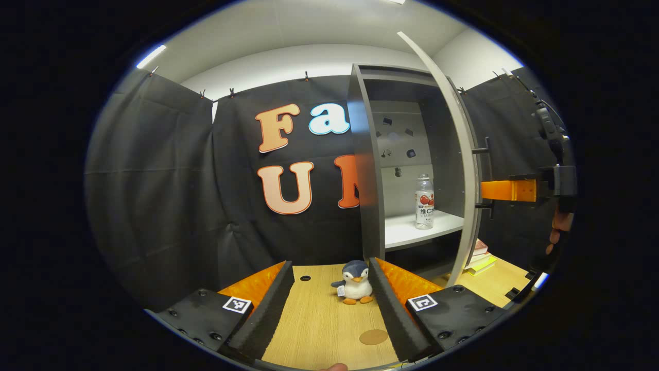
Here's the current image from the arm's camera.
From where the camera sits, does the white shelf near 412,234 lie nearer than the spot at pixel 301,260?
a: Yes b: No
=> a: Yes
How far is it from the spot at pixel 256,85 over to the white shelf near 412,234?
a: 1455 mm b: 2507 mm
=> a: 1455 mm
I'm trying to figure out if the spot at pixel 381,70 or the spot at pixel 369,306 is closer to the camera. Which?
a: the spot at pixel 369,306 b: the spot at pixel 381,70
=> b: the spot at pixel 381,70
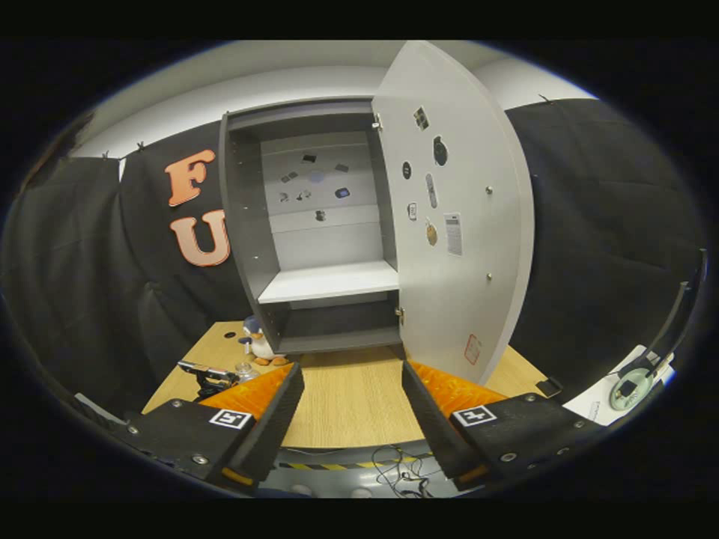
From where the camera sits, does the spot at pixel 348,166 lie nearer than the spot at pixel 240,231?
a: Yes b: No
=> b: No
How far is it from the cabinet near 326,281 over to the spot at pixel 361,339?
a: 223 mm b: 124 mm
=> a: 223 mm
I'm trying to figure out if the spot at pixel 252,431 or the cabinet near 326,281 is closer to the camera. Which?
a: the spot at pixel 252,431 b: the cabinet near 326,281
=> a: the spot at pixel 252,431
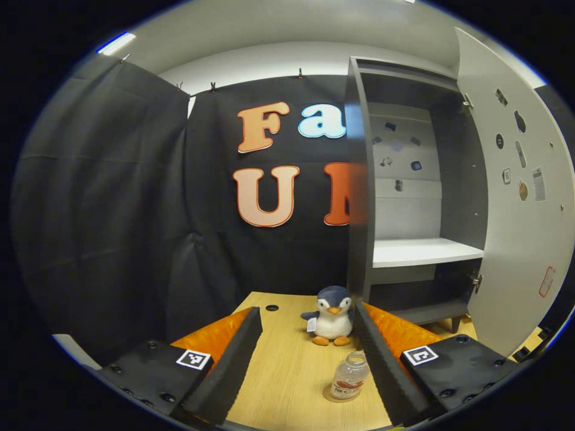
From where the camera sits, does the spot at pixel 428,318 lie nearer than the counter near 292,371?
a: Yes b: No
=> a: Yes
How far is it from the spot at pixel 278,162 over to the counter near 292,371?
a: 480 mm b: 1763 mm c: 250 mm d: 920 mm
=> d: 920 mm
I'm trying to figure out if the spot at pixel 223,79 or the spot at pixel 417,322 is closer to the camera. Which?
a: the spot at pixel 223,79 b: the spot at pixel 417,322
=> b: the spot at pixel 417,322
